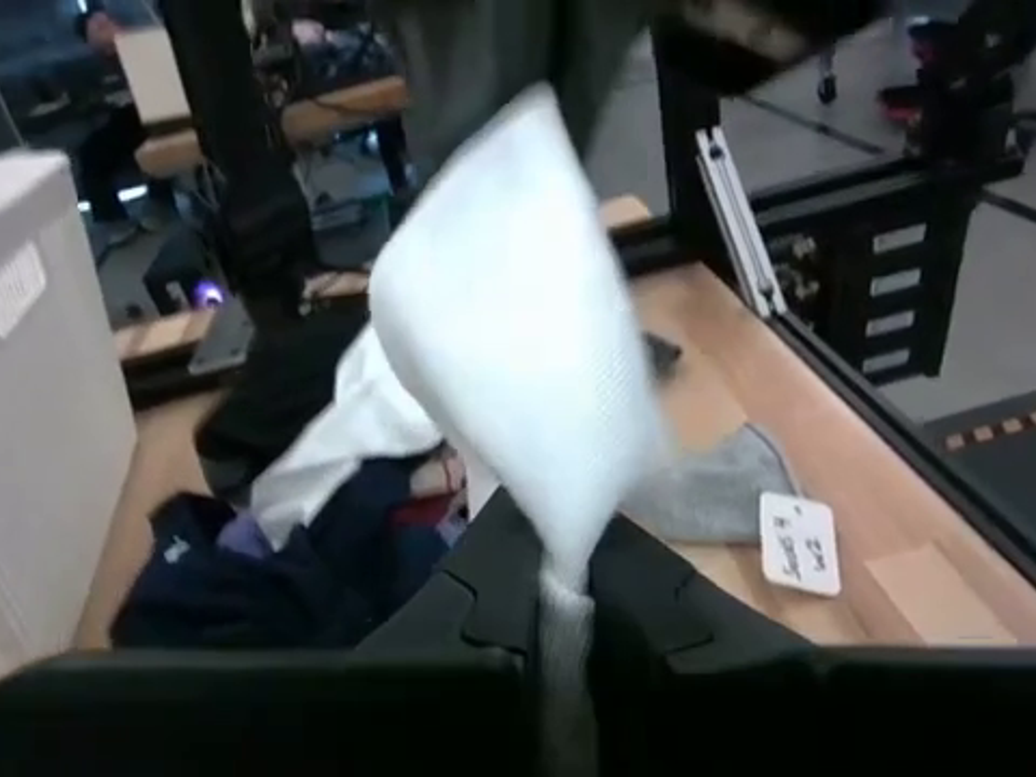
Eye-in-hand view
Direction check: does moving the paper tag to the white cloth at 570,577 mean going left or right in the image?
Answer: left
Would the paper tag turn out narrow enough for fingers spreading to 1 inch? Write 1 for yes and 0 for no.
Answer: 0
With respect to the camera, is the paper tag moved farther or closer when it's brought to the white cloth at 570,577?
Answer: closer
